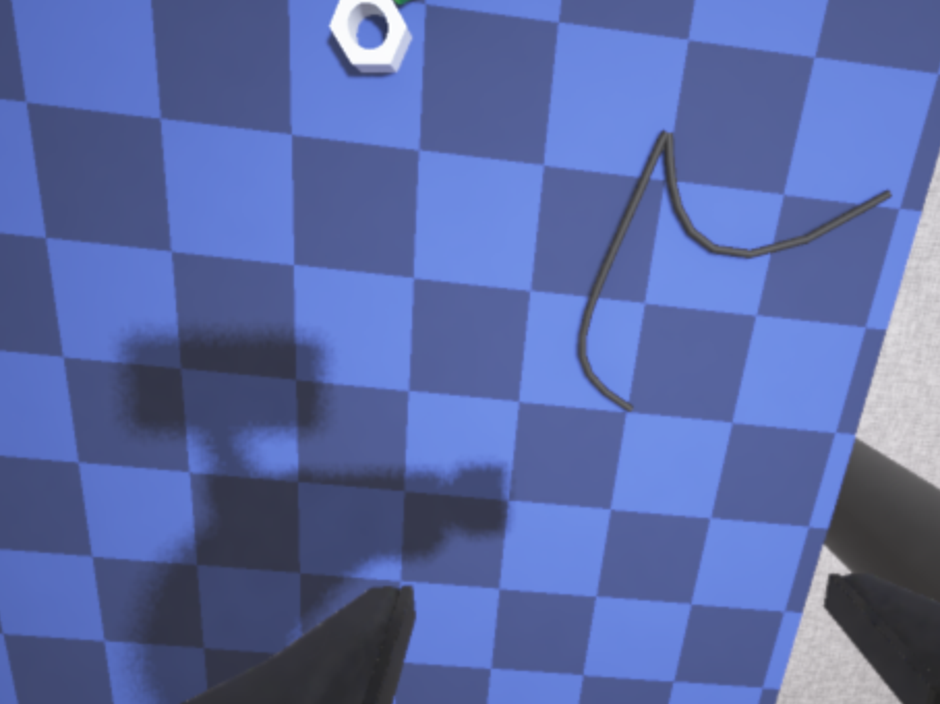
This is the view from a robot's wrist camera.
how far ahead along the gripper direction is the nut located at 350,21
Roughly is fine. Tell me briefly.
18 cm or so.

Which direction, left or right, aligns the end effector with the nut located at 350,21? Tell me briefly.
Left!

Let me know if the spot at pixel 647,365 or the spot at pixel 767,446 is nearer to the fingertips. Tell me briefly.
closer: the spot at pixel 647,365

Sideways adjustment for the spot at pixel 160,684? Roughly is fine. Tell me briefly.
23 cm left to line up with the spot at pixel 160,684.

